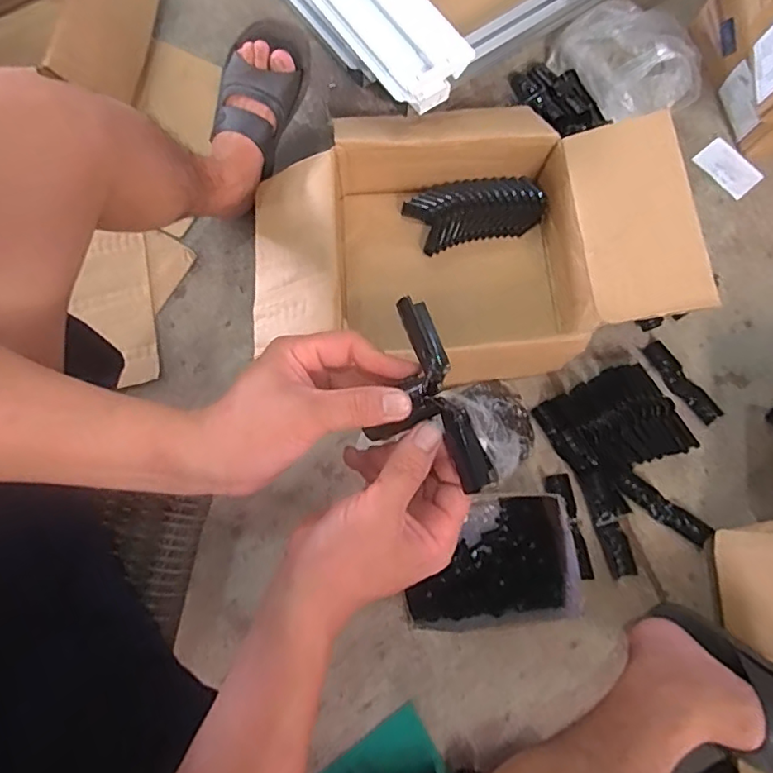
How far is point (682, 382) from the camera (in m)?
0.760
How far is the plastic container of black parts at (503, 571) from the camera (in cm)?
65.5
